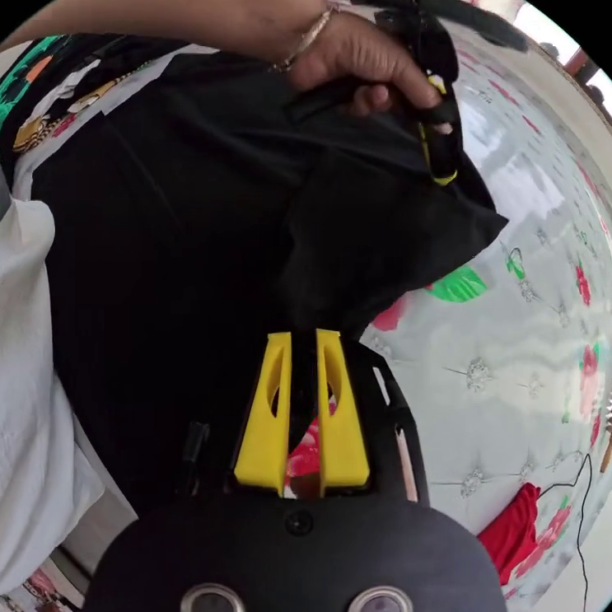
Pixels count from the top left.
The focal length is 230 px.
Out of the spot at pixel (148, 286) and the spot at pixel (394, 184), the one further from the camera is the spot at pixel (394, 184).
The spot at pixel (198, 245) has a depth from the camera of 0.212 metres.
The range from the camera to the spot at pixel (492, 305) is 0.227 metres.
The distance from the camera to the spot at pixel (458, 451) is 0.187 metres.
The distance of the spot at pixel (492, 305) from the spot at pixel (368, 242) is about 0.168 metres.
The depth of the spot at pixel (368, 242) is 0.220 metres.
